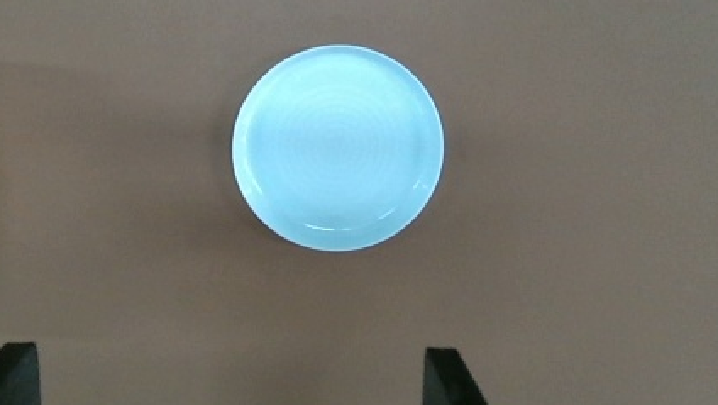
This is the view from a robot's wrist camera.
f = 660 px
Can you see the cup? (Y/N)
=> N.
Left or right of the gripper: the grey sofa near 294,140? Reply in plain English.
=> I don't see any grey sofa in this image.
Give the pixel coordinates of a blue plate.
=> 339,146
